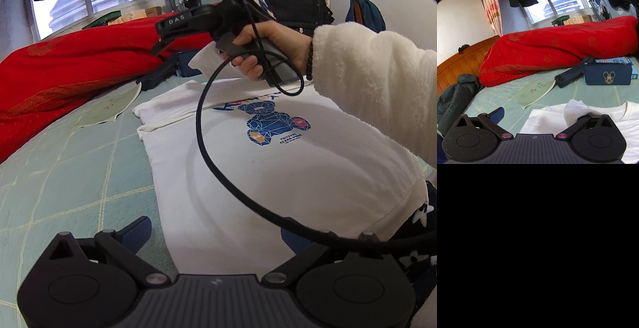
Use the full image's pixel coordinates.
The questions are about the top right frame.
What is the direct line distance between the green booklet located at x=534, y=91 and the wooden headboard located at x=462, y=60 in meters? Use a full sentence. A string stretched from the green booklet located at x=534, y=91 to the wooden headboard located at x=462, y=60 would measure 1.095 metres.
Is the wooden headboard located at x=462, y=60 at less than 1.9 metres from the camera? Yes
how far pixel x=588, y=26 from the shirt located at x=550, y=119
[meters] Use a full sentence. Between pixel x=588, y=26 and the shirt located at x=550, y=119, the distance is 0.566 metres.
